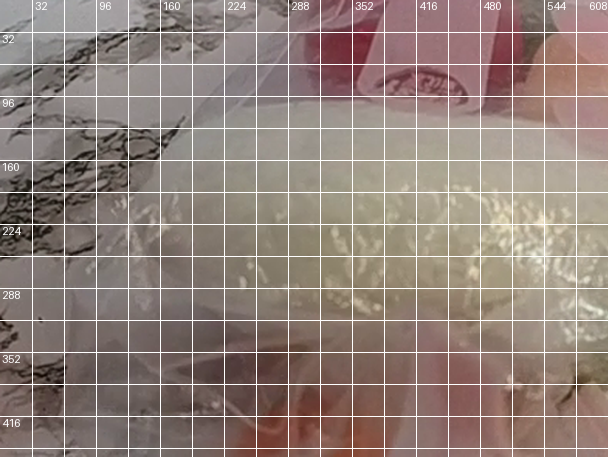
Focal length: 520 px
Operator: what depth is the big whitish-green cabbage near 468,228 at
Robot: roughly 7.8 centimetres
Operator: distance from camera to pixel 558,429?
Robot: roughly 7.1 centimetres
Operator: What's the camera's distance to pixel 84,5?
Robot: roughly 21.8 centimetres
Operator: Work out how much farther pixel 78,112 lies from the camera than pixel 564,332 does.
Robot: roughly 12.8 centimetres
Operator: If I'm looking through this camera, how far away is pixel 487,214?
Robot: roughly 7.9 centimetres
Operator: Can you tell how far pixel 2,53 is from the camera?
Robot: roughly 20.0 centimetres
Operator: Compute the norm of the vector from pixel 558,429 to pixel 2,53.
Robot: roughly 24.4 centimetres
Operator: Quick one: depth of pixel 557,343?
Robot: roughly 7.6 centimetres
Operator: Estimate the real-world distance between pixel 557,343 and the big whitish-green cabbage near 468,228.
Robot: roughly 2.4 centimetres
